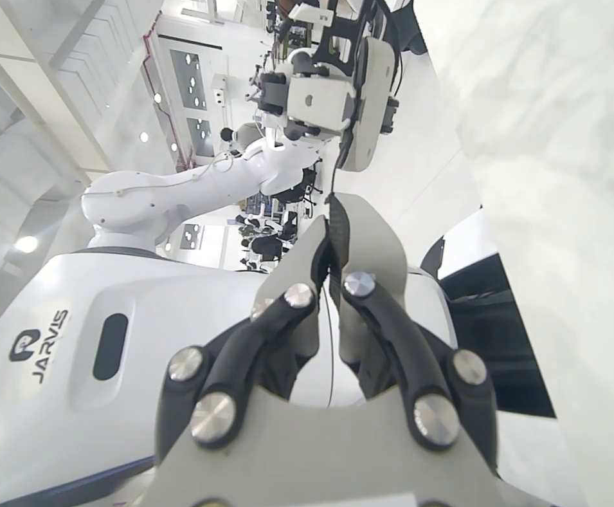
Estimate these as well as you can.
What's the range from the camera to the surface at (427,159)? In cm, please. 155.0 centimeters
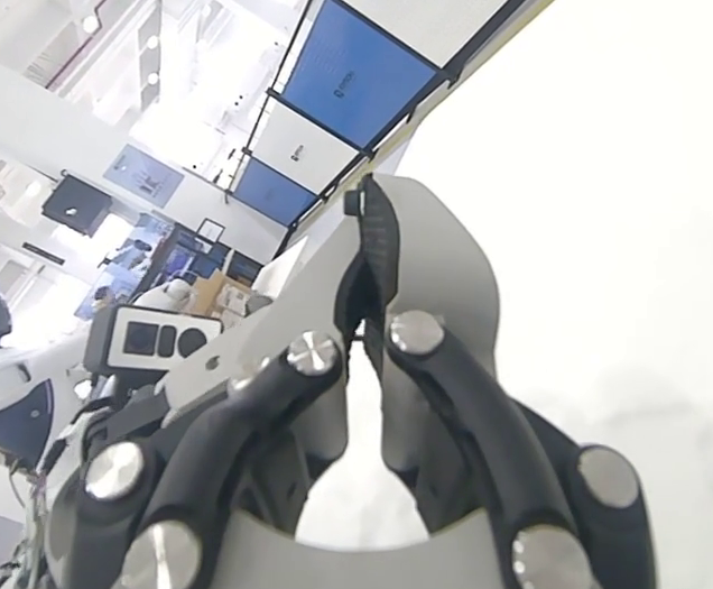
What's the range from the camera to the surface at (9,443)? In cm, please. 147.6 centimeters
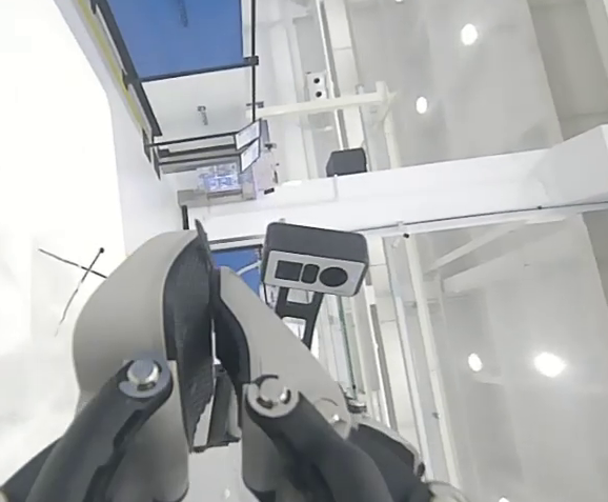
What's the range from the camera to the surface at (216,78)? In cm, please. 360.3 centimeters
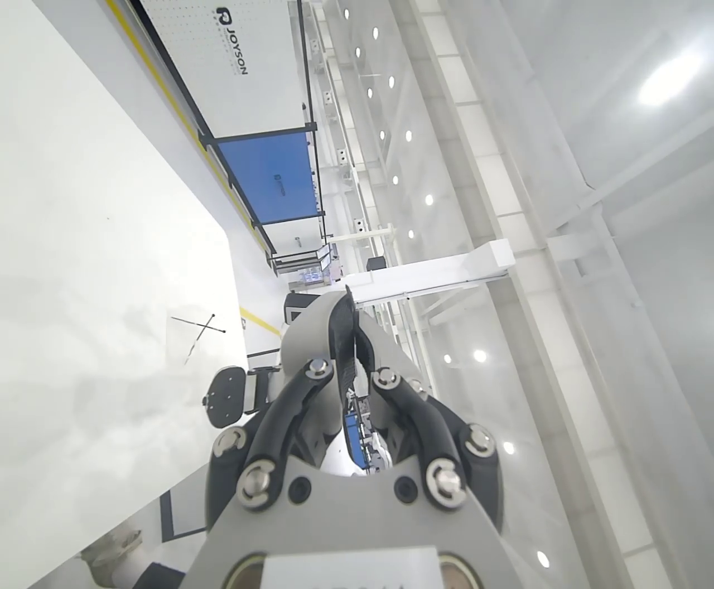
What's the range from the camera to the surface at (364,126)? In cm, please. 532.7 centimeters
